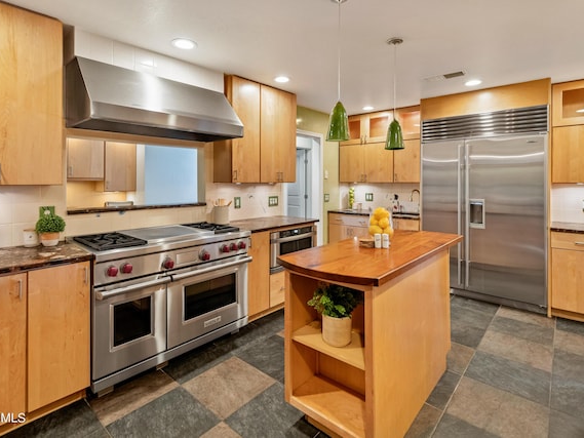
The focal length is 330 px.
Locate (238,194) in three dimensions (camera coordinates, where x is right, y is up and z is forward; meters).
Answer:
(-0.60, 0.28, 3.74)

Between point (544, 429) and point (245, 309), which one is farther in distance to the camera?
point (245, 309)

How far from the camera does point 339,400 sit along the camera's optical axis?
179 centimetres

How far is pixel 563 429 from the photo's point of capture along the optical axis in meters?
1.94

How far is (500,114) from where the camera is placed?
3746 millimetres

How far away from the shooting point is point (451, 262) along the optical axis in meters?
4.14

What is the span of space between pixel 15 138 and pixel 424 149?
409 cm

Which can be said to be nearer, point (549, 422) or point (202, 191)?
point (549, 422)

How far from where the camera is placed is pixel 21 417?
1.81m

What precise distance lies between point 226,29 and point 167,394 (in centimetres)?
253

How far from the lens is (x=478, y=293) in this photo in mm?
3983

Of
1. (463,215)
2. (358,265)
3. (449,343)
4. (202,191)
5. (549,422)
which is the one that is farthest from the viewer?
(463,215)

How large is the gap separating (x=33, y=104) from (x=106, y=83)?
0.46 m

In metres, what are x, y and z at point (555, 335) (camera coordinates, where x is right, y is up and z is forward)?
(2.37, -1.05, 3.10)

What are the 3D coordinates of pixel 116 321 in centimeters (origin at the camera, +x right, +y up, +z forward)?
(-115, -67, 215)

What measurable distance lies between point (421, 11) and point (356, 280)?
1.83 meters

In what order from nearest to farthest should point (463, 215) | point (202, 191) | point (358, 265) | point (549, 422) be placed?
point (358, 265), point (549, 422), point (202, 191), point (463, 215)

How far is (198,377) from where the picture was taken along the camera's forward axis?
236 cm

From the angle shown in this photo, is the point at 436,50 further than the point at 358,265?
Yes

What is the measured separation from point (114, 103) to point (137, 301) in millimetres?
1343

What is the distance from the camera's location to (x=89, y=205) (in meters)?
3.49

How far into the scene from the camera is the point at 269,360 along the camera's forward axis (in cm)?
261

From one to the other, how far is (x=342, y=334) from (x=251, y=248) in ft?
5.22
